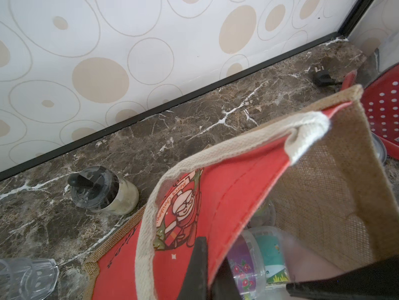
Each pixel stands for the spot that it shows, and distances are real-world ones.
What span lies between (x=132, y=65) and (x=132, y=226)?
314 mm

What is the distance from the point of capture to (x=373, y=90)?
296 millimetres

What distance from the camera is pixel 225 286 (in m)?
0.061

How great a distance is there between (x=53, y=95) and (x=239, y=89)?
422mm

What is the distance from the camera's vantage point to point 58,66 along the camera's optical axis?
31.4 cm

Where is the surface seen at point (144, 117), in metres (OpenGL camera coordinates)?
(-0.147, 0.083, -0.464)

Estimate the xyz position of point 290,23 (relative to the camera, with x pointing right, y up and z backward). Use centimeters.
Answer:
(25.7, 33.2, -45.7)

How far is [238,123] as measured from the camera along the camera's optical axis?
419 mm

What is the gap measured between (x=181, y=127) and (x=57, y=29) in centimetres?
26.3

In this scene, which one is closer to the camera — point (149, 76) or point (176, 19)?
point (176, 19)

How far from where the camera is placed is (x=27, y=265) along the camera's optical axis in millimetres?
276

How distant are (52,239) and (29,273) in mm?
78

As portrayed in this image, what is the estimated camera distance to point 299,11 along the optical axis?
1.435ft

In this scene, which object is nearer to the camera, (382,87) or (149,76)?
(382,87)

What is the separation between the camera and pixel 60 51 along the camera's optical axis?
0.298 metres

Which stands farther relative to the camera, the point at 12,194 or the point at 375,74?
the point at 12,194

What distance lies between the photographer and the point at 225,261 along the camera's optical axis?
0.238ft
